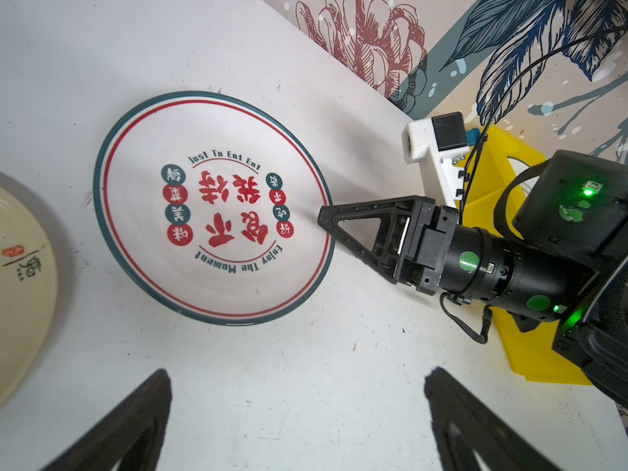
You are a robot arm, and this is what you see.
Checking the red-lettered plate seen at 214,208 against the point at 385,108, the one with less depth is the red-lettered plate seen at 214,208.
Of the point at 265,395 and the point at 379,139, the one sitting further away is the point at 379,139.
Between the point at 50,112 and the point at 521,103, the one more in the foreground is the point at 50,112.
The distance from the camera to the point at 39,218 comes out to 15.7 centimetres.
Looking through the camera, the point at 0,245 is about 13.9 centimetres away.
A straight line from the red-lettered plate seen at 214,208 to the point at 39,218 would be 11.1 centimetres long.
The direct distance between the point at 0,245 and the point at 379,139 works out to 42.8 centimetres.
